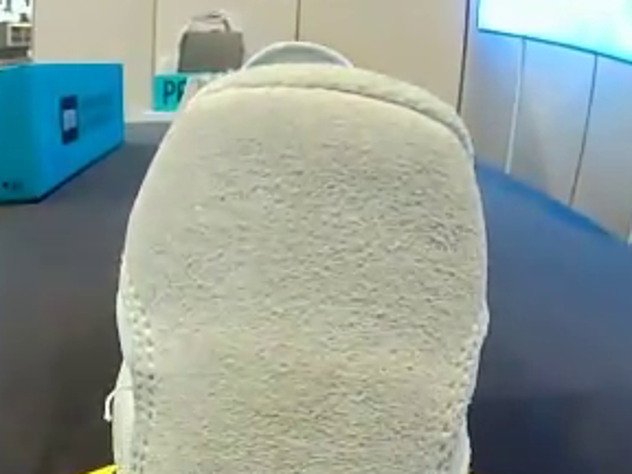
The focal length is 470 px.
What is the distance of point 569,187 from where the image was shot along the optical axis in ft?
7.713

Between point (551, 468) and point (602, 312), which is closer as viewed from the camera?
point (551, 468)

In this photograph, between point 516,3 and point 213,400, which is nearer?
point 213,400

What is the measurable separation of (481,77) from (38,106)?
215.4 cm

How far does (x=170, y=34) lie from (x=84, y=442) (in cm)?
253.5

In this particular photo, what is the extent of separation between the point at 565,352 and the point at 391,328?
215 millimetres

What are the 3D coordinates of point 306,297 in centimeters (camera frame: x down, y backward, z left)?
(0.9, -6.5, 0.1)

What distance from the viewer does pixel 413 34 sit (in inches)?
82.48

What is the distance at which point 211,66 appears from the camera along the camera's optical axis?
1.779 metres

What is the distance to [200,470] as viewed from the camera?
62mm

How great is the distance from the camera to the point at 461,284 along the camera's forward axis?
0.069 metres

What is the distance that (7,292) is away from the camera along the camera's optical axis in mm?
237

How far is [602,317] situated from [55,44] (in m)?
2.927

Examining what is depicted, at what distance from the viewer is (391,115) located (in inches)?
2.71

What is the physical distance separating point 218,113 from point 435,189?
0.114ft

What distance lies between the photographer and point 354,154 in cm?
6.7

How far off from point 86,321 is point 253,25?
229.7cm

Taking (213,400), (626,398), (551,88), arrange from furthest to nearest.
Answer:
(551,88) > (626,398) > (213,400)

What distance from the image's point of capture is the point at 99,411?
0.158 m

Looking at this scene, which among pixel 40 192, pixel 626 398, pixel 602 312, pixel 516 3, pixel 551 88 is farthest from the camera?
pixel 551 88

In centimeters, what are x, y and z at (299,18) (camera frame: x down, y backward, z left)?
(-110.2, -215.2, 6.4)

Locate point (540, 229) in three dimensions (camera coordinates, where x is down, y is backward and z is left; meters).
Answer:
(-0.014, -0.454, -0.239)

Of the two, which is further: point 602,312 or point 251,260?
point 602,312
